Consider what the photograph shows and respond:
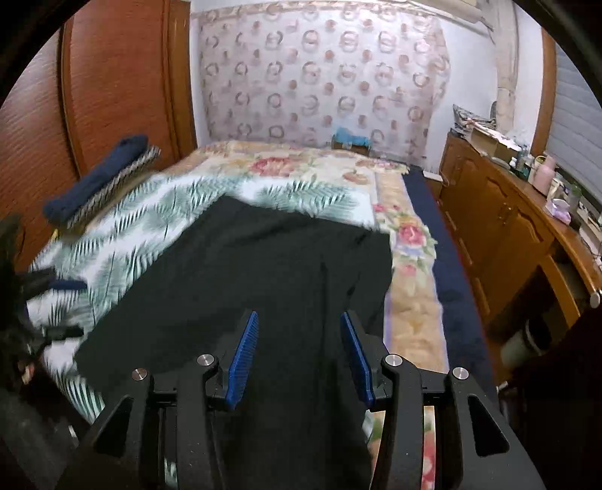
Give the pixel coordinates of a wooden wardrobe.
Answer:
(113, 75)

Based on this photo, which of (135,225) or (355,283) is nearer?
(355,283)

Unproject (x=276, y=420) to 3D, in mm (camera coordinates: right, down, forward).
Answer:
(-13, 93, 110)

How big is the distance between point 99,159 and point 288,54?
157.3cm

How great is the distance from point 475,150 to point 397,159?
2.290ft

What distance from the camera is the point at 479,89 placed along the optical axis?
1325mm

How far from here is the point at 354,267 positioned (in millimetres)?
221

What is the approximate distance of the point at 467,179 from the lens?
53.58 inches

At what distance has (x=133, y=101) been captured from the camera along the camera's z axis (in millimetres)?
782

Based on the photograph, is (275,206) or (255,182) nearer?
(275,206)

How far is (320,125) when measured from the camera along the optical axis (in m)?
1.787

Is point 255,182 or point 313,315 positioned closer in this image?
point 313,315

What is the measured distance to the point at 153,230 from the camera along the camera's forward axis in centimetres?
30.5

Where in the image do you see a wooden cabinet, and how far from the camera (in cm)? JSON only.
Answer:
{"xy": [508, 226], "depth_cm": 91.5}

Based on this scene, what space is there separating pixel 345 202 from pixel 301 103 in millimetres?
1718

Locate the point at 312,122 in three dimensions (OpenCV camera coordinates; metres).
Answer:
(0.097, -1.019, 1.781)

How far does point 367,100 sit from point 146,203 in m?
1.827

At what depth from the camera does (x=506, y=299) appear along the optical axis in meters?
0.845

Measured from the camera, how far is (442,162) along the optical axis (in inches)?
69.16
